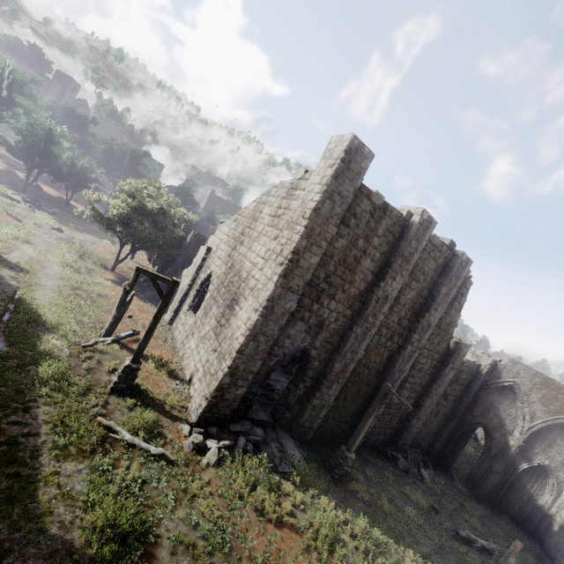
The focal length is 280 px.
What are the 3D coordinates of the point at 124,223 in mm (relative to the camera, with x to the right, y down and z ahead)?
(-11976, -4461, 21469)

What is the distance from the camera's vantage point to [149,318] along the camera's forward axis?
18406 mm

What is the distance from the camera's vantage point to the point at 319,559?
8281 mm

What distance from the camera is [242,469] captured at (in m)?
9.38

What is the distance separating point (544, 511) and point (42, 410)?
29407mm

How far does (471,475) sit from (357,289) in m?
19.1

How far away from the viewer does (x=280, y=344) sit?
11.9 metres

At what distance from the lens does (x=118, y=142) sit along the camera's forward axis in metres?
55.9

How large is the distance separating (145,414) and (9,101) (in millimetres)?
51139

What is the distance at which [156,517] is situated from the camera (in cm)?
712

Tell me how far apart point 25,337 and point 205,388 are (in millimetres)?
7149

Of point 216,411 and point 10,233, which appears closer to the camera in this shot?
point 216,411

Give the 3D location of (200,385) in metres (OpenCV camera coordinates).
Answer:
(-3.41, 4.33, 11.80)

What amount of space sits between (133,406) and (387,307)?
1144 cm

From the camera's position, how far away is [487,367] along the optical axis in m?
20.5

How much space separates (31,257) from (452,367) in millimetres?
27941

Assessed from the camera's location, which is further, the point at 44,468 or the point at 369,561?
the point at 369,561

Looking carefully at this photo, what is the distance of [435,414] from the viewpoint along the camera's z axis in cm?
2009

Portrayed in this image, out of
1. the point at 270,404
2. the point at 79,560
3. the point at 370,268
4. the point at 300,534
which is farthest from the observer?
the point at 270,404

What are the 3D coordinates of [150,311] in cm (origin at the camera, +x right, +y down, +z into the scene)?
(-915, 205, 1958)

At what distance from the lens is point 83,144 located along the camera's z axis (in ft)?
166

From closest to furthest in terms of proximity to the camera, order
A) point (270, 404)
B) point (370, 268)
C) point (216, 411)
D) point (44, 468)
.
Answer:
point (44, 468) → point (216, 411) → point (370, 268) → point (270, 404)

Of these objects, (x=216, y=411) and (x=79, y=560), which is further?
(x=216, y=411)
